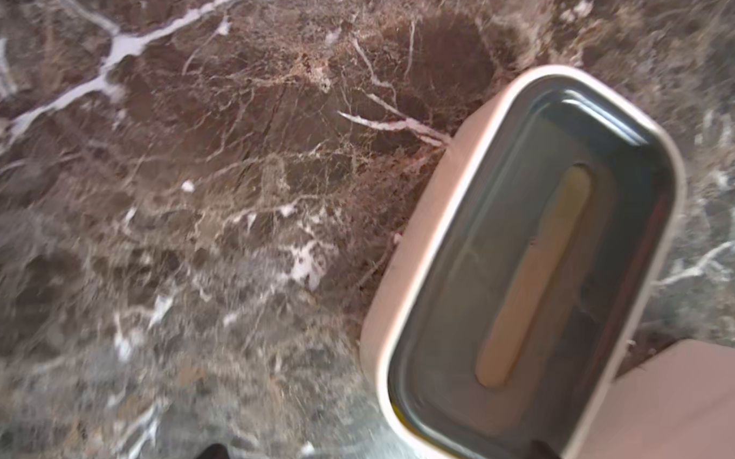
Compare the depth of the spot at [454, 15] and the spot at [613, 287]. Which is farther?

Of the pair the spot at [454, 15] and the spot at [613, 287], the one farther out is the spot at [454, 15].

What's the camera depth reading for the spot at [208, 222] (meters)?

Measured from the camera, the spot at [208, 222] is 0.224 metres away.

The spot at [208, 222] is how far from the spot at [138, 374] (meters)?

The direct distance between the spot at [138, 374] and the spot at [208, 222] works out to 0.094 metres.

